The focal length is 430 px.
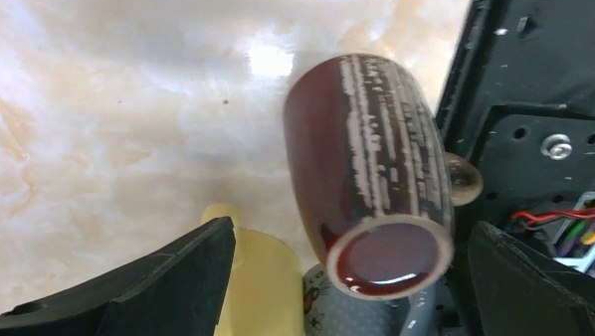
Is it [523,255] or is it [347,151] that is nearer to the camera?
[523,255]

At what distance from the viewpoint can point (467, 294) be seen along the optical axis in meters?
0.221

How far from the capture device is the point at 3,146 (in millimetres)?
209

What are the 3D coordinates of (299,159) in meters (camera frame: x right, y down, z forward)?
(0.001, -0.003, 0.162)

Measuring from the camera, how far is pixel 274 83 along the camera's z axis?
0.627 ft

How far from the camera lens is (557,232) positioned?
0.800 ft

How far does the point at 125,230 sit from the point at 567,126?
0.236 meters

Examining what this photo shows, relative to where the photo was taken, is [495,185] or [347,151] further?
[495,185]

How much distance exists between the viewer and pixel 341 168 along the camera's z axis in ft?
0.463

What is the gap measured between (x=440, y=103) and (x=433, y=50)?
0.092 ft

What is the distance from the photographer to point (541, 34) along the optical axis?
175 mm

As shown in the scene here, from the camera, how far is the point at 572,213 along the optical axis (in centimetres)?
23.0

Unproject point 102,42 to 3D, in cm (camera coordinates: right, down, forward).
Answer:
(-7.6, -5.0, 18.0)

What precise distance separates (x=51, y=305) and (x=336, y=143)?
9.4 centimetres

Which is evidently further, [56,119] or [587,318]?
[56,119]

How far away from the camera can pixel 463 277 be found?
0.751 feet

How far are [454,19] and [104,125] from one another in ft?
0.523
